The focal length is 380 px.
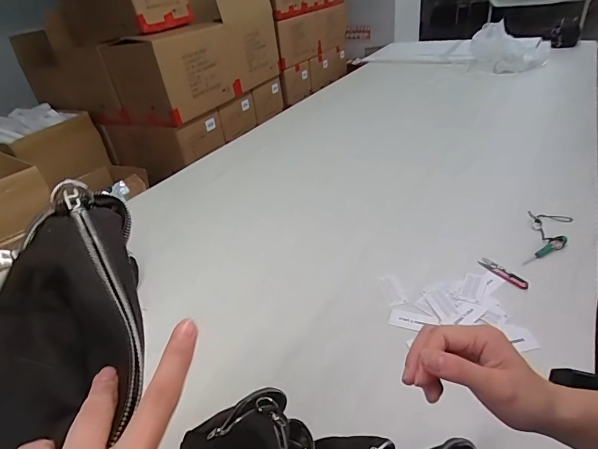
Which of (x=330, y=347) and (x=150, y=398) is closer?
(x=150, y=398)

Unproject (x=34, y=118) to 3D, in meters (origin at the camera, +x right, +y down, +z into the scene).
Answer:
(-1.605, -0.641, 2.336)

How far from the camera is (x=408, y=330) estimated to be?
696 mm

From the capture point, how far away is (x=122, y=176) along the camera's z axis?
234.1cm

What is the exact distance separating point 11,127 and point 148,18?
969 millimetres

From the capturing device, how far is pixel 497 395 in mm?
279

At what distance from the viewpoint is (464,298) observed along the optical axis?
74.4cm

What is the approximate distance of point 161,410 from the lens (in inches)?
7.44

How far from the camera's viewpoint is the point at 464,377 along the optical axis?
0.932 feet

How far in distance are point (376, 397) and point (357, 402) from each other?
0.030 m

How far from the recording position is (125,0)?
81.13 inches

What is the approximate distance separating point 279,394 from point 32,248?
0.334 meters

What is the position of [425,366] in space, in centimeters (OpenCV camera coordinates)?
(9.6, 10.8, 29.1)

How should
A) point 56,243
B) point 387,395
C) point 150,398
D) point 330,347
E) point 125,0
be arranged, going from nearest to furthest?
1. point 150,398
2. point 56,243
3. point 387,395
4. point 330,347
5. point 125,0

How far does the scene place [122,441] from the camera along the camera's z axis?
0.569ft

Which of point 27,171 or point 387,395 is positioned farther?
point 27,171

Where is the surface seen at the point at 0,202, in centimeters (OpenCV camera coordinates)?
(-113.6, -8.5, 146.7)

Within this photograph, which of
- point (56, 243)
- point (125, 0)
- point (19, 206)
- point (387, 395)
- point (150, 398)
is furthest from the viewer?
point (125, 0)

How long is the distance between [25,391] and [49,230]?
0.682 m

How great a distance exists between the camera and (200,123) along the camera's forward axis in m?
2.453

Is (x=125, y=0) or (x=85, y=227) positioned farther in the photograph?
(x=125, y=0)

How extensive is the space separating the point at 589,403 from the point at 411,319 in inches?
16.36

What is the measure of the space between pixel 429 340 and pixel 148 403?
0.216 metres
